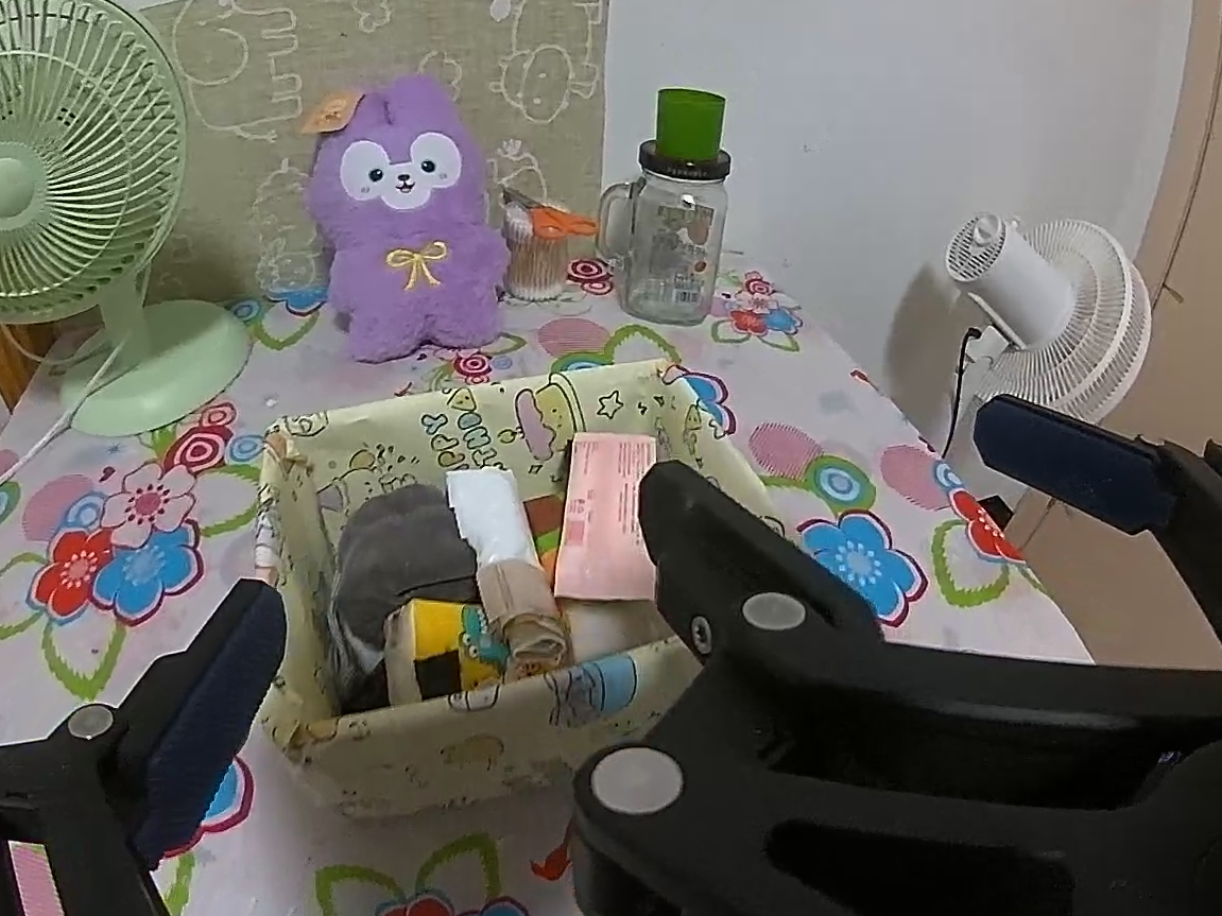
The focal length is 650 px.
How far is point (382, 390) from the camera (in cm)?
46.1
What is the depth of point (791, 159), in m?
0.61
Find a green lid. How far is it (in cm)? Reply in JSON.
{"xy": [686, 115], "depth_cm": 43.3}
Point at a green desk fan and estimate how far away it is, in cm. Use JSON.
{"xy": [26, 138], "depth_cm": 25.0}
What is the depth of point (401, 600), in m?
0.24
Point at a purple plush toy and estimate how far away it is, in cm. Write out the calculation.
Pixel: (397, 182)
Edges: (327, 240), (484, 200)
Span in the image = √((484 - 327)² + (240 - 200)²) = 162 px
Actual span ≈ 12.3 cm
Depth = focal length · actual span / span in the image = 650 · 12.3 / 162 = 49.4 cm
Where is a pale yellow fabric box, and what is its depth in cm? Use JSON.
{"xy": [510, 737], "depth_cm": 18.1}
